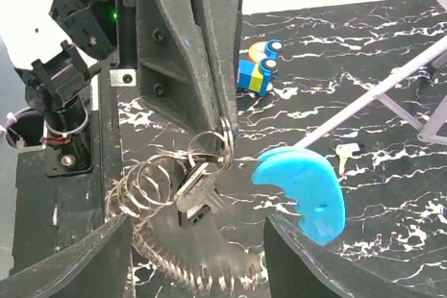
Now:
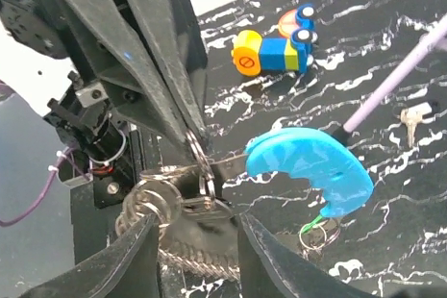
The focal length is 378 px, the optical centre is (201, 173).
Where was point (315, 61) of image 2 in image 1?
[273, 88]
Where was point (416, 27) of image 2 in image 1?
[355, 83]
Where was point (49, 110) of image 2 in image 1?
[31, 68]
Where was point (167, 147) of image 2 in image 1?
[129, 133]
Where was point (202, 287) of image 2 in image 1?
[148, 265]
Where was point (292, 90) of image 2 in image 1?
[251, 108]
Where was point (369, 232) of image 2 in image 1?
hidden
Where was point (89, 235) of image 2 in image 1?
[35, 201]
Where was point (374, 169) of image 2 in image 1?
hidden
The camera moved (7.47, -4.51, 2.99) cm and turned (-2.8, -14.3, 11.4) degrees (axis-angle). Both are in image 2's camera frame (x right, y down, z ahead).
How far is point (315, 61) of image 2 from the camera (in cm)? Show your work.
In image 1: (273, 88)
Lens distortion: small
Corrected for the turn = (273, 88) rotated by (2.8, 14.3, -11.4) degrees = (356, 37)
Parallax in x = 356 - 315 = 41 px
Pixels from centre = 356 - 201 = 155 px
Depth = (focal length * move right - pixels from centre * move ahead) / parallax = (378 * 7.47 - 155 * 2.99) / 41 = (2823.66 - 463.45) / 41 = 2360.21 / 41 = 57.6 cm
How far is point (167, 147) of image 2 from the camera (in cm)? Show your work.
In image 1: (129, 133)
Lens distortion: small
Corrected for the turn = (129, 133) rotated by (2.8, 14.3, -11.4) degrees = (215, 121)
Parallax in x = 215 - 167 = 48 px
Pixels from centre = 215 - 201 = 14 px
Depth = (focal length * move right - pixels from centre * move ahead) / parallax = (378 * 7.47 - 14 * 2.99) / 48 = (2823.66 - 41.86) / 48 = 2781.8 / 48 = 58.0 cm
